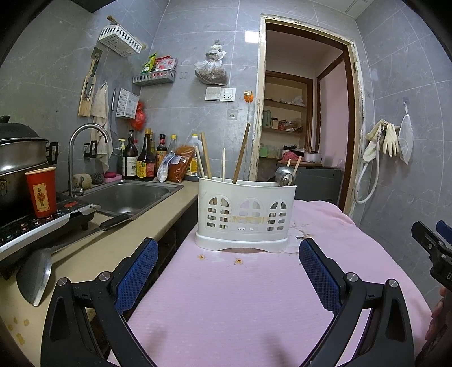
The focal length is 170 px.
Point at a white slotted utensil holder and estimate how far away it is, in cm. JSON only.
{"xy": [244, 214], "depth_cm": 29.4}
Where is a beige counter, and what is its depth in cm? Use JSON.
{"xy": [93, 254], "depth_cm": 21.5}
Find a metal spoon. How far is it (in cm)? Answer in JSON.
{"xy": [284, 175], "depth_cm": 33.4}
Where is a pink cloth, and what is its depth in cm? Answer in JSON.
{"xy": [240, 305], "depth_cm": 18.1}
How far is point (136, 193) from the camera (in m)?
0.751
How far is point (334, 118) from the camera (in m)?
1.438
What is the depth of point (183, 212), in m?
0.502
